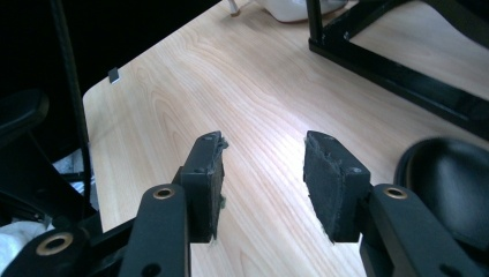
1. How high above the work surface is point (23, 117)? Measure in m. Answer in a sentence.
Its height is 0.103 m.
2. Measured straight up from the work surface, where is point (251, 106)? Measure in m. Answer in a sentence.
It's 0.000 m up.
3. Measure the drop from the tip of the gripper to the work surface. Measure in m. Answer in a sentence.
The drop is 0.133 m.
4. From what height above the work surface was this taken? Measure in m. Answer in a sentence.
The camera is at 0.225 m.
